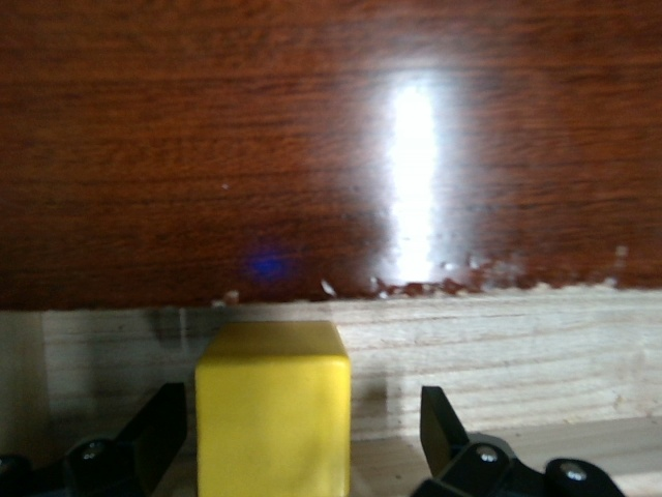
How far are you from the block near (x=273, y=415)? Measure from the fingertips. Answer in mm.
About 43 millimeters
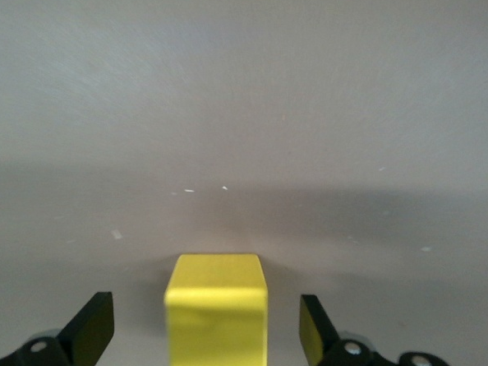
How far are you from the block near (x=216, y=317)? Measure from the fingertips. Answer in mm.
About 22 millimeters
